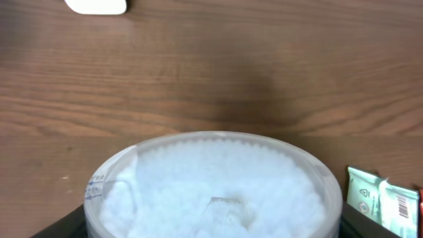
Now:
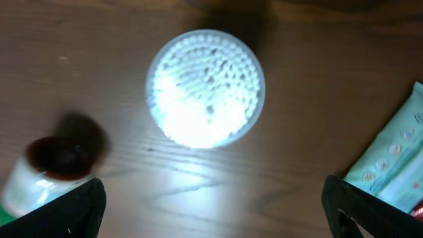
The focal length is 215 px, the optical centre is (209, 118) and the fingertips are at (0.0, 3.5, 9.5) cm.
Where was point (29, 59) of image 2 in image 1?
[32, 181]
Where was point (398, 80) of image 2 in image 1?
[336, 167]
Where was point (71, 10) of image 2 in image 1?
[81, 140]
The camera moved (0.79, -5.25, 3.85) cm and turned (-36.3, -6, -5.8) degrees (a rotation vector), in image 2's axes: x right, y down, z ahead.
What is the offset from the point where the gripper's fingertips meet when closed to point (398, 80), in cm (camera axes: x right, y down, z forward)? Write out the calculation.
Match in image 1: (336, 167)
Lens distortion: small
Without the rotation = (336, 167) rotated by (36.3, 6, 5.8) degrees = (376, 40)
Parallax in y = 40 - 80 = -40 px
Pixels from centre = 40 - 118 = -78 px
Depth = (focal length × move down - pixels from centre × move ahead) / parallax = (215 × (-5.25) - (-78) × 3.85) / (-40) = (-1128.75 - (-300.3)) / (-40) = -828.45 / (-40) = 20.7 cm
Right of the camera ≈ 18.5 cm
Down from the camera ≈ -3.7 cm
From the fingertips = (right, down, depth) - fingertips = (18.5, -3.7, 20.7) - (0.0, 3.5, 9.5) = (18.5, -7.2, 11.2) cm
Between the fingers? no
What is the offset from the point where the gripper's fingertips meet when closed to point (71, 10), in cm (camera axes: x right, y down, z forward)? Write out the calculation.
Match in image 1: (81, 140)
Lens distortion: small
Without the rotation = (81, 140) rotated by (36.3, 6, 5.8) degrees = (98, -20)
Parallax in y = -20 - 10 = -30 px
Pixels from centre = -20 - 118 = -138 px
Depth = (focal length × move down - pixels from centre × move ahead) / parallax = (215 × (-5.25) - (-138) × 3.85) / (-30) = (-1128.75 - (-531.3)) / (-30) = -597.45 / (-30) = 19.9 cm
Right of the camera ≈ -12.9 cm
Down from the camera ≈ -10.0 cm
From the fingertips = (right, down, depth) - fingertips = (-12.9, -10.0, 19.9) - (0.0, 3.5, 9.5) = (-12.9, -13.5, 10.4) cm
Between the fingers? no
